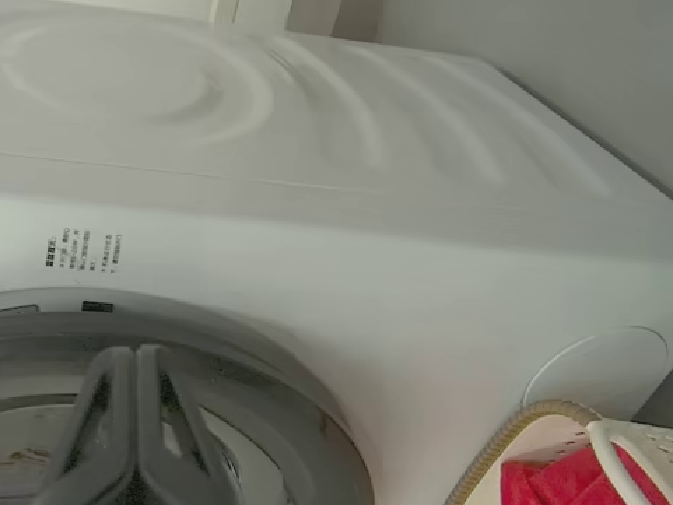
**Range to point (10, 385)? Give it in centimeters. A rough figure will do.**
41

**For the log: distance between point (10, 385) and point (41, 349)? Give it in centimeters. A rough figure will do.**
5

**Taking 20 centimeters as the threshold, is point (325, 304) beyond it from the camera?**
yes

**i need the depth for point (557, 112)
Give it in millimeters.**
806

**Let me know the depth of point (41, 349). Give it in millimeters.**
394

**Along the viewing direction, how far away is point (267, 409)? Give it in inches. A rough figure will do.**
19

